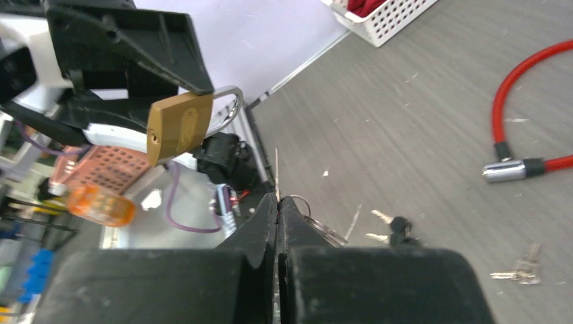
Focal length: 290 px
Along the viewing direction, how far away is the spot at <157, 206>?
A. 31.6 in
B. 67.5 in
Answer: A.
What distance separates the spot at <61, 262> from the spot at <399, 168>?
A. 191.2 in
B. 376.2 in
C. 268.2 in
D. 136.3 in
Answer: D.
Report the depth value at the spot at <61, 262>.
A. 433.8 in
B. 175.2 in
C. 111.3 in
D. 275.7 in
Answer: C.
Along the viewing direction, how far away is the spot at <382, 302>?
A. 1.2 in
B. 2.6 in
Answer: A.
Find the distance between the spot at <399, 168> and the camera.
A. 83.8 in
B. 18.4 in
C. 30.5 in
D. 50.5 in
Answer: B.
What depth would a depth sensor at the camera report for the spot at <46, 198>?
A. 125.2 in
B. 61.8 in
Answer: A.
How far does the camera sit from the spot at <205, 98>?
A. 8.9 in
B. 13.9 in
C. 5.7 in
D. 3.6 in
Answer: A.
